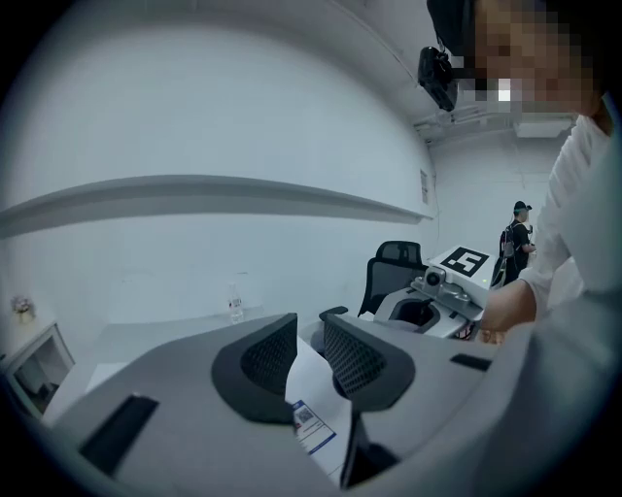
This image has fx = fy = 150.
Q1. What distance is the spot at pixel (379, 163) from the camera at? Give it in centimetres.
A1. approximately 120.5 centimetres

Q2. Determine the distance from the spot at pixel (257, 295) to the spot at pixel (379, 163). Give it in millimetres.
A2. approximately 1510 millimetres

